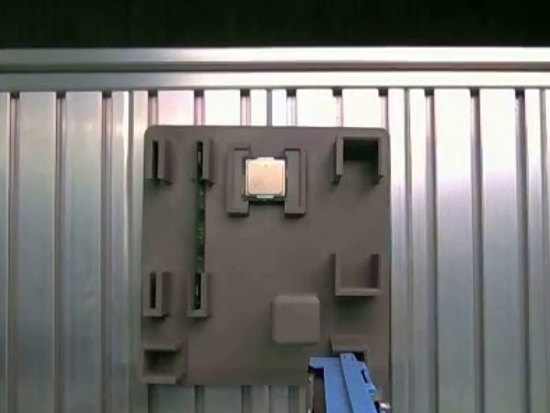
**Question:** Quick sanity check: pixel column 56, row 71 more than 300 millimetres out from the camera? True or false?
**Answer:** true

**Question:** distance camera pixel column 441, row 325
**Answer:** around 453 millimetres

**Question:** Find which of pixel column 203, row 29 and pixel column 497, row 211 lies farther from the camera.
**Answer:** pixel column 203, row 29

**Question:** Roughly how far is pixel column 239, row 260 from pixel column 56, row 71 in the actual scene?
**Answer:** around 229 millimetres

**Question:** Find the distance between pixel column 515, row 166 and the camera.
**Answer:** around 463 millimetres

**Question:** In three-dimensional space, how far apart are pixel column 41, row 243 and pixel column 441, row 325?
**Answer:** around 347 millimetres

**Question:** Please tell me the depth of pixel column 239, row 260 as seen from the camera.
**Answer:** around 461 millimetres

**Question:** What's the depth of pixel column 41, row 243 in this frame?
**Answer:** around 481 millimetres

